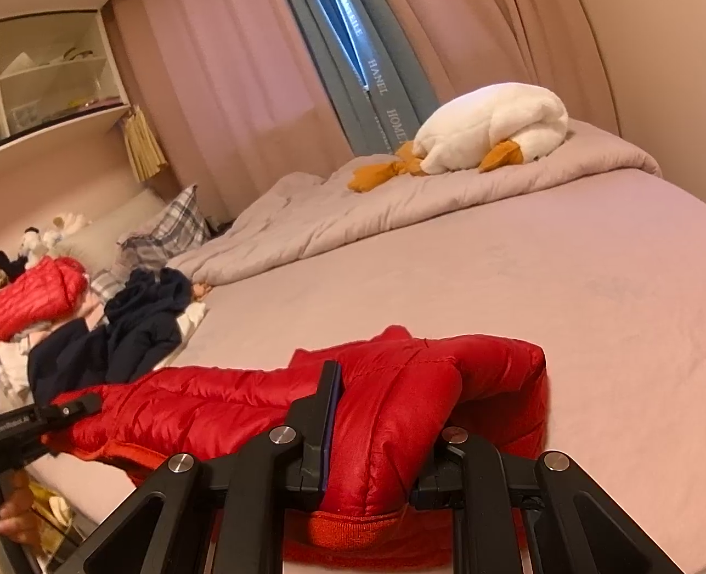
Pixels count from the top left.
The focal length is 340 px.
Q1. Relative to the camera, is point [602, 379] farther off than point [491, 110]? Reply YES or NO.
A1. NO

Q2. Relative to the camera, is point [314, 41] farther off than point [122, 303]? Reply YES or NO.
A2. YES

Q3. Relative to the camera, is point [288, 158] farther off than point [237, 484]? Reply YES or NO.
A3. YES

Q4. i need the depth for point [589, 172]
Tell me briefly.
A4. About 66.0 cm from the camera.

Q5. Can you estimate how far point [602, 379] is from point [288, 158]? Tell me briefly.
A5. Approximately 162.9 cm.

